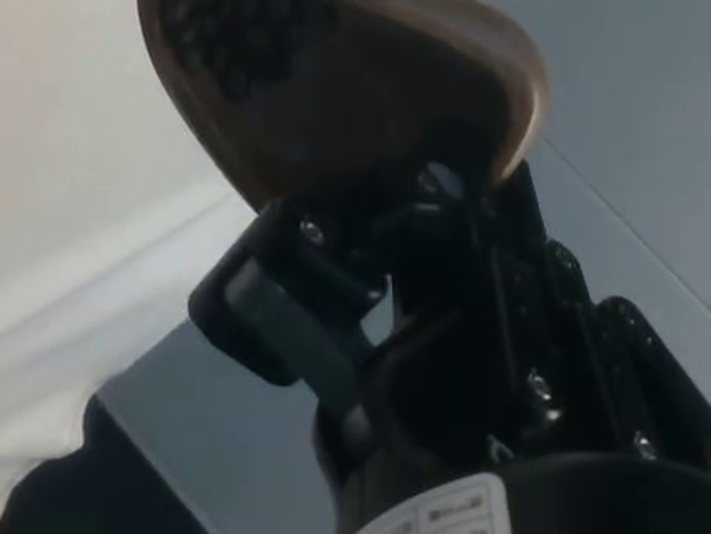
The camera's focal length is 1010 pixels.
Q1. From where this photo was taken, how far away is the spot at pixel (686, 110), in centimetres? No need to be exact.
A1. Depth: 113 centimetres.

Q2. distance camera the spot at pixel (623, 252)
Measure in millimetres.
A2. Roughly 1177 millimetres from the viewpoint.

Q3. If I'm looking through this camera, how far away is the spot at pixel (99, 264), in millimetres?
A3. I'd estimate 637 millimetres.

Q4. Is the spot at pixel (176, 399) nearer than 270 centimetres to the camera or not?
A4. yep

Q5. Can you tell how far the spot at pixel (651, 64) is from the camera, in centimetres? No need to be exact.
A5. 114 centimetres or so.

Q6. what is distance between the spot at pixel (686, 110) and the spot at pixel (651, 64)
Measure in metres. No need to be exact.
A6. That's roughly 0.06 metres.

